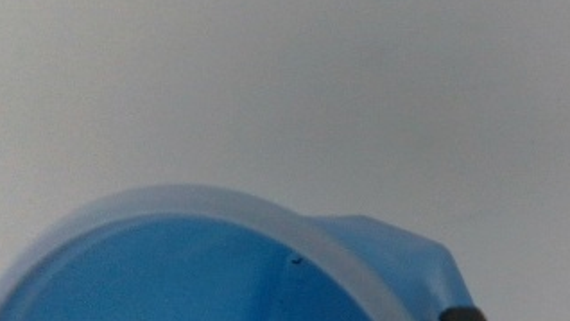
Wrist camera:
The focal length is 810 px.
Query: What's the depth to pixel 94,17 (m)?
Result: 0.338 metres.
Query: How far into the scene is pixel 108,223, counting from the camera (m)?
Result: 0.321 metres.
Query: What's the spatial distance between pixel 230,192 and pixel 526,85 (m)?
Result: 0.115 metres.
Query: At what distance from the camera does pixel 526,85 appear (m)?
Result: 0.276 metres.
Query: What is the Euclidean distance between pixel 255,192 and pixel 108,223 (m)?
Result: 0.060 metres.
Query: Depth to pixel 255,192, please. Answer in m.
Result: 0.305 metres.
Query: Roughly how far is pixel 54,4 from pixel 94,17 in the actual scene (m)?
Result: 0.019 metres.
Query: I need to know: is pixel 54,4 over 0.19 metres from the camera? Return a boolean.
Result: True
